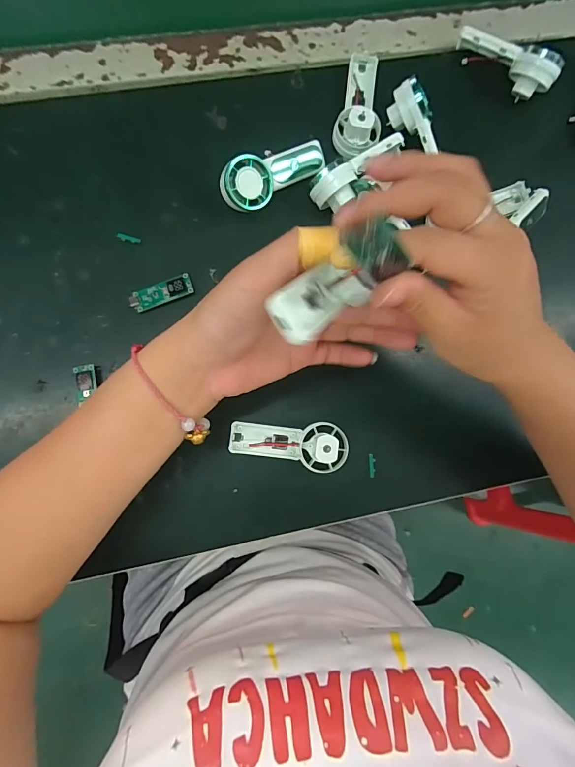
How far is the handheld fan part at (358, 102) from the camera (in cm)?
33.2
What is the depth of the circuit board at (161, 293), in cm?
32.2
